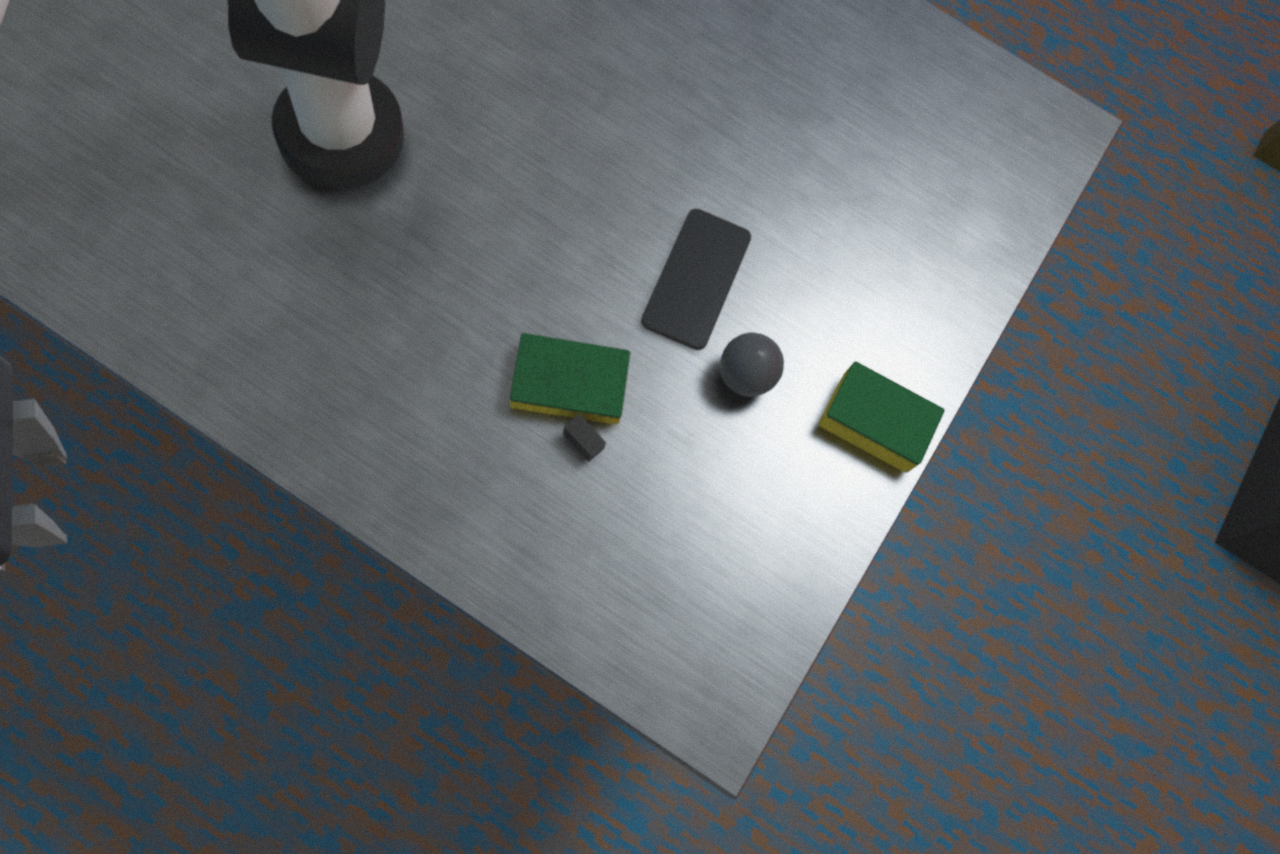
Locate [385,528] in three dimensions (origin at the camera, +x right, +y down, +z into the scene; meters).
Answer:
(-0.247, 0.099, 1.016)

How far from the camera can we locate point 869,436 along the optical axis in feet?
3.50

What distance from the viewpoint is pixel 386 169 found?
112.3 cm

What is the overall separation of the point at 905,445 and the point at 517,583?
1.363ft

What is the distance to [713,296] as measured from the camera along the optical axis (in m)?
1.13

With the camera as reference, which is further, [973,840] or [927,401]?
[973,840]

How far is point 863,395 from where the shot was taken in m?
1.08

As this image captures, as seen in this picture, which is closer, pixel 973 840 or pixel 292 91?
pixel 292 91

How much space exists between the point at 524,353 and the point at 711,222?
264 millimetres

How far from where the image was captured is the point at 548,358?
1061 millimetres

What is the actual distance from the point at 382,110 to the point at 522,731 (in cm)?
107.2

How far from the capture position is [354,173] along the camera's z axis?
1.09 meters

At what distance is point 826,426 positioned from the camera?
3.591ft

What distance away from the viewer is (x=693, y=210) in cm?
115.5

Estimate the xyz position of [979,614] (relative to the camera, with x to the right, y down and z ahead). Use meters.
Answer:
(0.624, 0.345, 1.923)

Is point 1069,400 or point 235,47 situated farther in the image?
point 1069,400

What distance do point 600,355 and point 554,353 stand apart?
0.05 metres

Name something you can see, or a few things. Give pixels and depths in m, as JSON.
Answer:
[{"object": "sponge", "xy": [882, 417], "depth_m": 1.075}, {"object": "ball", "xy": [752, 364], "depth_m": 1.047}]
